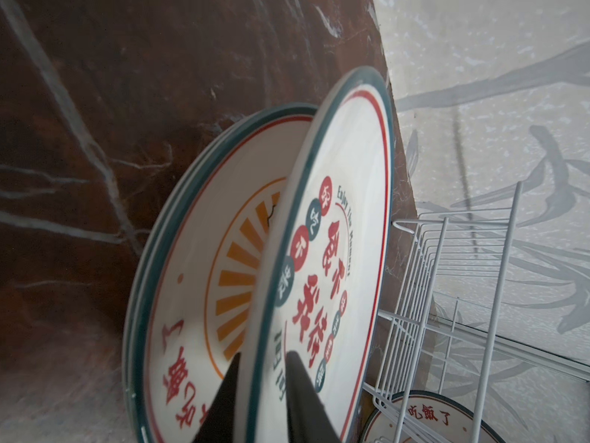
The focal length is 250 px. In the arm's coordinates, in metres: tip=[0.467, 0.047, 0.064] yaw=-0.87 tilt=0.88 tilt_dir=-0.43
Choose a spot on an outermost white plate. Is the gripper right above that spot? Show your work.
Outermost white plate: pixel (195, 278)
Spot straight below the gripper: (220, 334)
Error right in the image ≈ -0.012 m
Error up in the image ≈ 0.029 m
Image right, in the arm's axes = (cos(yaw), sin(yaw)) = (cos(-0.87), sin(-0.87)) = (0.645, -0.764)
Image up, in the arm's axes = (-sin(yaw), cos(yaw)) = (0.764, 0.645)
Move = error right × image right + error up × image up = -0.012 × (0.645, -0.764) + 0.029 × (0.764, 0.645) = (0.014, 0.028) m
Goal = tip + move = (0.467, 0.047) + (0.014, 0.028) = (0.481, 0.075) m
Distance to move = √(0.014² + 0.028²) = 0.031 m
Lined up (within 0.02 m)? 0.031 ≥ 0.02, so no
